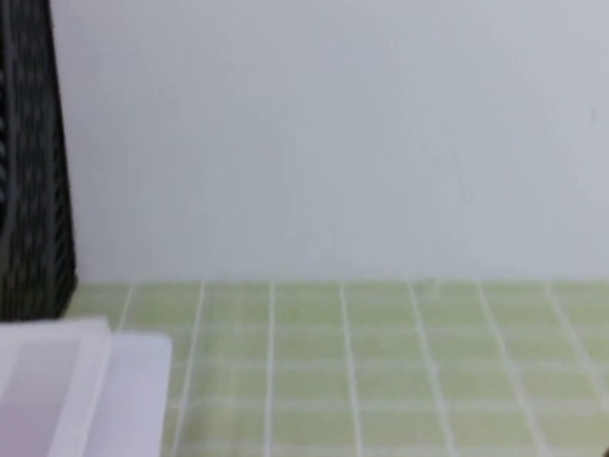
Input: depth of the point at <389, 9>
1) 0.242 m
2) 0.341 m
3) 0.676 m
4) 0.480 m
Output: 4)
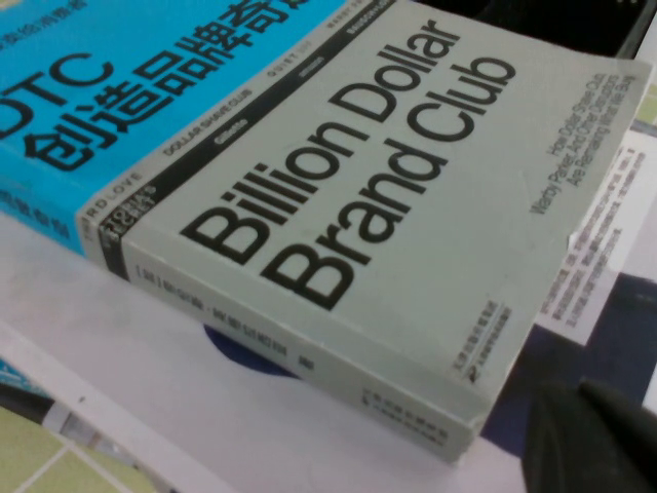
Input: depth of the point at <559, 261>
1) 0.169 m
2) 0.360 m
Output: 1)
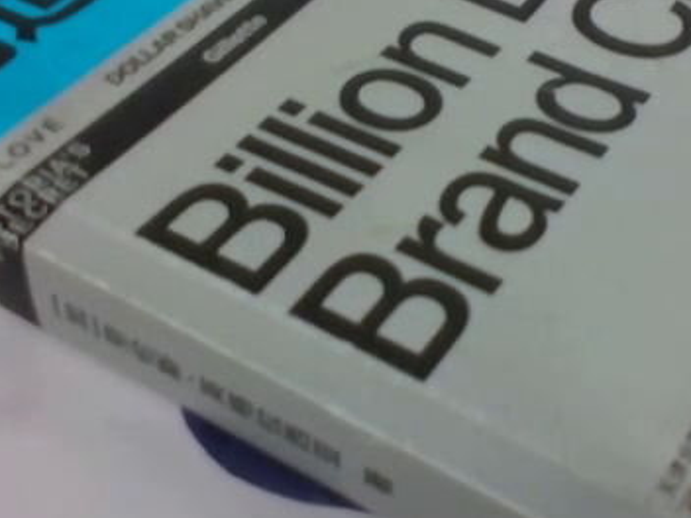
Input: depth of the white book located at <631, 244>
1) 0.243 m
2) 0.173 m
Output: 2)
